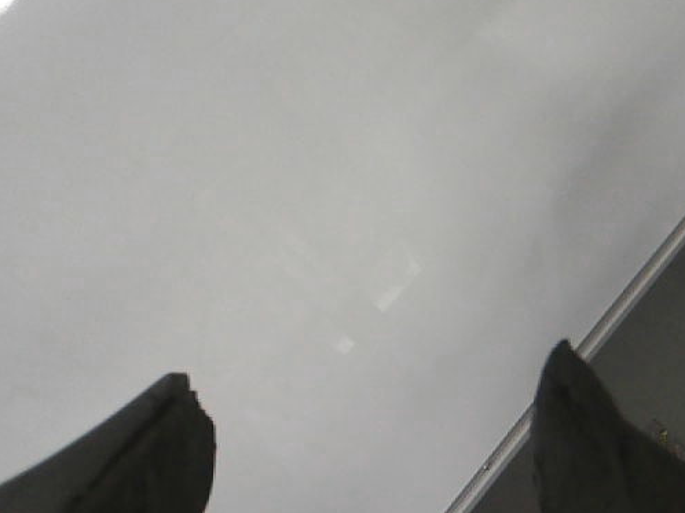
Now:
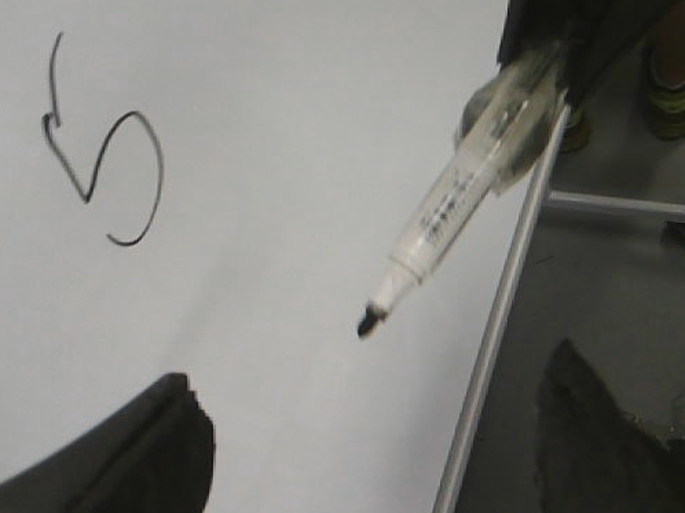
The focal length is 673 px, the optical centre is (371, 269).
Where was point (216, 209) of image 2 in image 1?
[455, 53]
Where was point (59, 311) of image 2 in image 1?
[288, 89]
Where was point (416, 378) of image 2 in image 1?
[552, 302]
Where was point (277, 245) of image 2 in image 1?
[491, 115]
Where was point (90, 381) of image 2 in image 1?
[288, 170]
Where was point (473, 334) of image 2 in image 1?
[618, 285]
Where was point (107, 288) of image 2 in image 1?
[335, 86]
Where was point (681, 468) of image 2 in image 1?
on the gripper
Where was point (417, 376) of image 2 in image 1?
[554, 300]
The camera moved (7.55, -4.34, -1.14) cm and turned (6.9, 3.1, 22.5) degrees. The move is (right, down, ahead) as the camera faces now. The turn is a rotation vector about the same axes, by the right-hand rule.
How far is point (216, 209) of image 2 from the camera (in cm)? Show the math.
Same point in image 1: (455, 53)
Lens distortion: small
Without the rotation = (455, 53) rotated by (-6.9, -3.1, -22.5) degrees = (347, 130)
Parallax in x = 347 - 216 = 131 px
Pixels from centre = 347 - 371 = -24 px
Depth = (focal length * move right - pixels from centre * move ahead) / parallax = (673 * 7.55 - (-24) * (-1.14)) / 131 = (5081.15 - 27.36) / 131 = 5053.79 / 131 = 38.6 cm
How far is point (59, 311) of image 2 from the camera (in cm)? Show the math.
Same point in image 1: (288, 89)
Lens distortion: small
Without the rotation = (288, 89) rotated by (-6.9, -3.1, -22.5) degrees = (207, 222)
Parallax in x = 207 - 59 = 148 px
Pixels from centre = 207 - 371 = -164 px
Depth = (focal length * move right - pixels from centre * move ahead) / parallax = (673 * 7.55 - (-164) * (-1.14)) / 148 = (5081.15 - 186.96) / 148 = 4894.19 / 148 = 33.1 cm
